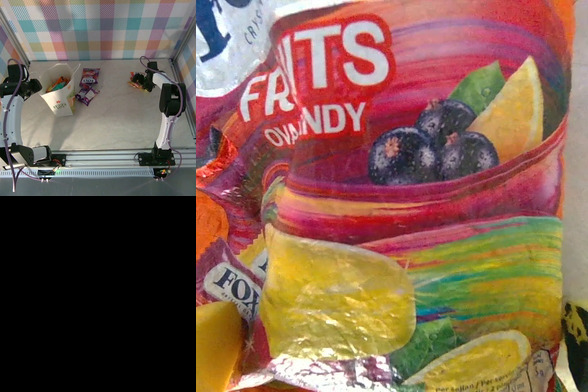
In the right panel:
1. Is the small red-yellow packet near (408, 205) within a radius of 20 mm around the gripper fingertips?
Nope
